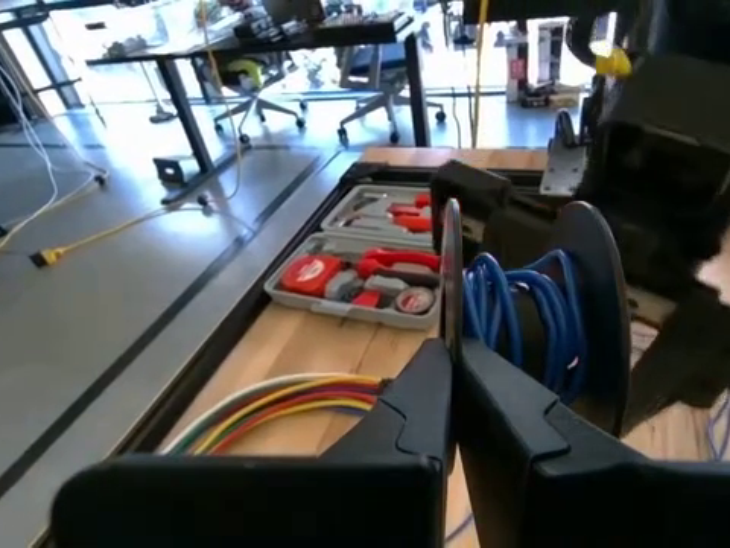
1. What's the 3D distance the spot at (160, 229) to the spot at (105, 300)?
roughly 2 ft
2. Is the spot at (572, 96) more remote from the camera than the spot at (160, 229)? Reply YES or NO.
YES.
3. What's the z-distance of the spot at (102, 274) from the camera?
Depth: 8 ft.
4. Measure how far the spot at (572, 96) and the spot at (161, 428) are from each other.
Close to 11 ft.
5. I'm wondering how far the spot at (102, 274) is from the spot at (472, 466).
About 9 ft, straight-line.
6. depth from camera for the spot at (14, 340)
Around 7 ft.
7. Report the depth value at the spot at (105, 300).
That's 7 ft.
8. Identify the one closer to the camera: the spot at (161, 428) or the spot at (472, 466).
The spot at (472, 466) is nearer.
